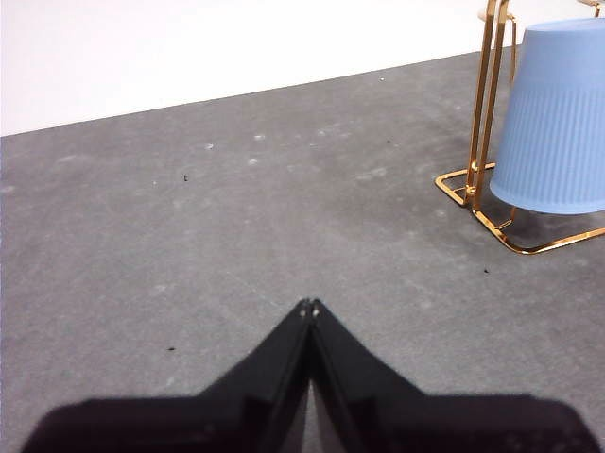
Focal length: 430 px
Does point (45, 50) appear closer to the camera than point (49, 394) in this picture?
No.
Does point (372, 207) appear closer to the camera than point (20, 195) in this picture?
Yes.
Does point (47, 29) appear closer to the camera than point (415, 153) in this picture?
No.
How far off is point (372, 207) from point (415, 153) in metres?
0.116
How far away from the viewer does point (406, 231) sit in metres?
0.358
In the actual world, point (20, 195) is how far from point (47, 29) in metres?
0.278
